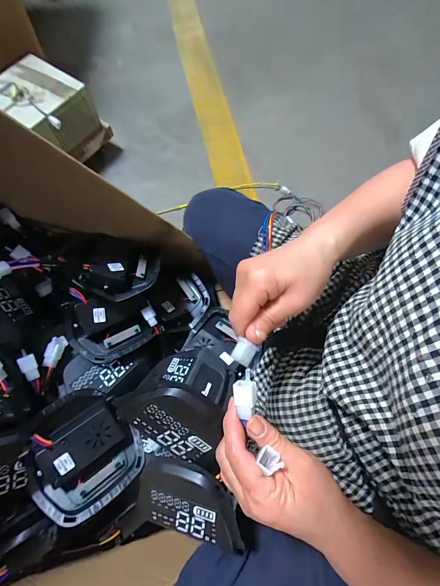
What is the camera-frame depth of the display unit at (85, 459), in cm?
34.3
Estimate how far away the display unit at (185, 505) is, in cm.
30.7
